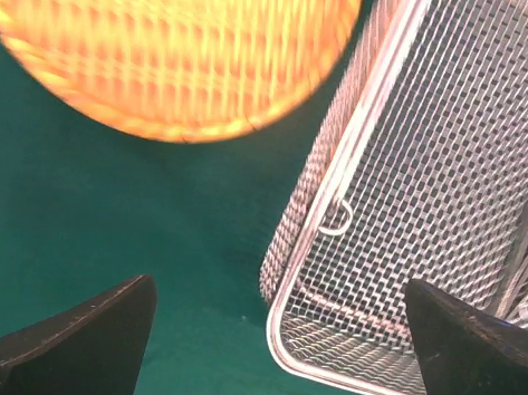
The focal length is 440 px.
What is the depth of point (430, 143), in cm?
25.9
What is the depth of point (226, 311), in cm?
25.4
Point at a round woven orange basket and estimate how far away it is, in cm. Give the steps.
Pixel: (165, 51)
Endpoints: (11, 53), (341, 53)
Size in pixels = 341 - 11 = 330 px
Physical size ≈ 15.0 cm
Depth = focal length × physical size / size in pixels = 440 × 15.0 / 330 = 20.0 cm
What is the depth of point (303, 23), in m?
0.216
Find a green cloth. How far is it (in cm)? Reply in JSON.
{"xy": [59, 205], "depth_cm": 22.3}
